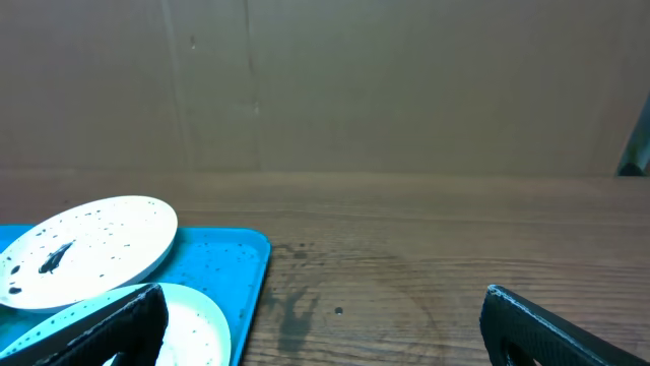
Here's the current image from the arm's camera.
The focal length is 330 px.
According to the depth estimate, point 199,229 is 431 millimeters from the camera.
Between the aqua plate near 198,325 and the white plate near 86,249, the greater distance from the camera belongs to the white plate.
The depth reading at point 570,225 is 451 millimeters.
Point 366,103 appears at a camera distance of 579 millimeters.
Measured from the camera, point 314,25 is 534 millimeters away.
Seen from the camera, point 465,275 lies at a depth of 368 millimeters.
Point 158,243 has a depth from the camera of 399 millimeters.
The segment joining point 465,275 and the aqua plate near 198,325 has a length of 284 millimeters.
